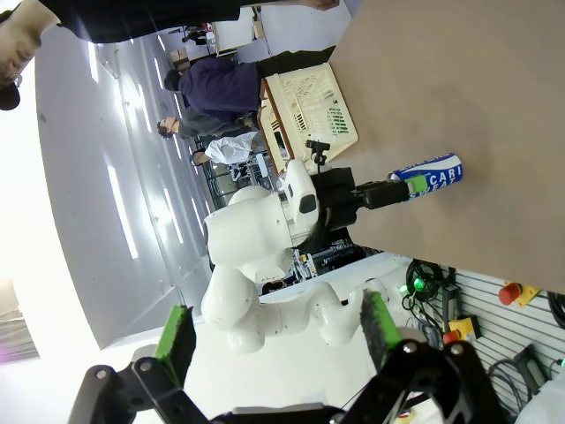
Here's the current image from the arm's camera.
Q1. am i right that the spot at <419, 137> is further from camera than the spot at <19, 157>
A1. no

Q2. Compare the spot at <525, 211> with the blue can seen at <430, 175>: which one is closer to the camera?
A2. the spot at <525, 211>

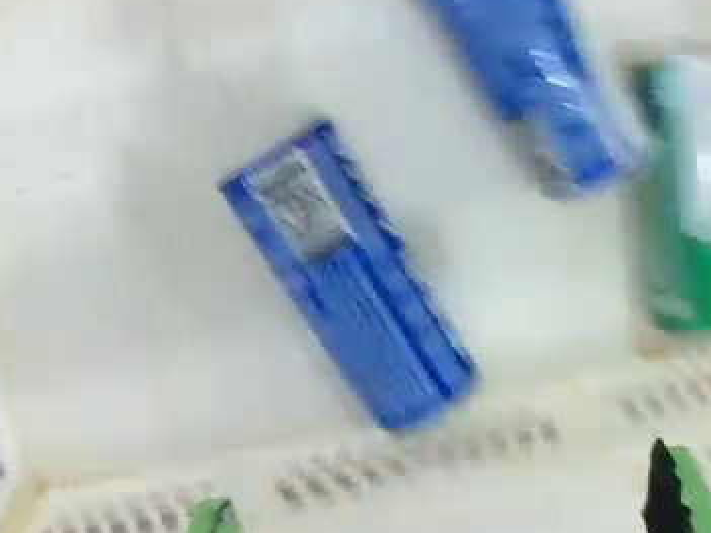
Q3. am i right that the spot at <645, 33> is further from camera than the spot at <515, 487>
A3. yes

